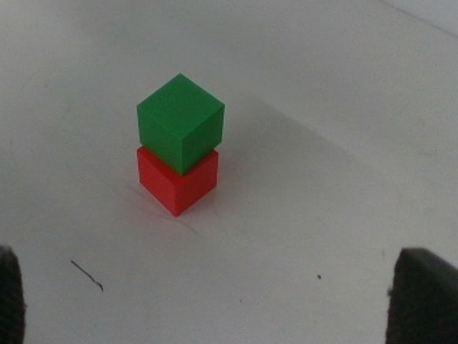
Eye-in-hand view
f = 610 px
Prompt: For reaching the solid red block @ (176, 190), does the green cube @ (179, 111) go up or down in the picture?
Response: down

Prompt: Is the green cube @ (179, 111) over 50 mm across?
Response: yes

